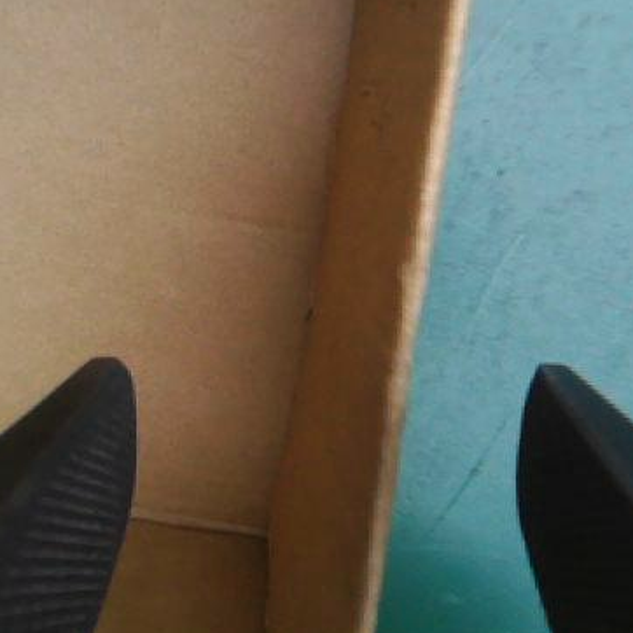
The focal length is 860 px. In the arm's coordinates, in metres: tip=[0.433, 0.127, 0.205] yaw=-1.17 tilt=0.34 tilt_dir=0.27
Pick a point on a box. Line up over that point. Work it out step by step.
Box: at (109, 97)
Spot straight below the gripper: (304, 303)
Offset right in the picture ~ -0.054 m
Offset up in the picture ~ 0.054 m
Picture right, in the arm's axes = (cos(yaw), sin(yaw)) = (cos(-1.17), sin(-1.17)) = (0.390, -0.921)
Picture up, in the arm's axes = (-sin(yaw), cos(yaw)) = (0.921, 0.390)
Move = offset right * picture right + offset up * picture up = -0.054 * (0.390, -0.921) + 0.054 * (0.921, 0.390) = (0.029, 0.071) m
Target = tip + move = (0.433, 0.127) + (0.029, 0.071) = (0.462, 0.198) m
Distance to move = sqrt(0.029**2 + 0.071**2) = 0.077 m
Lined up already (within 0.02 m)? 0.077 >= 0.02, so no
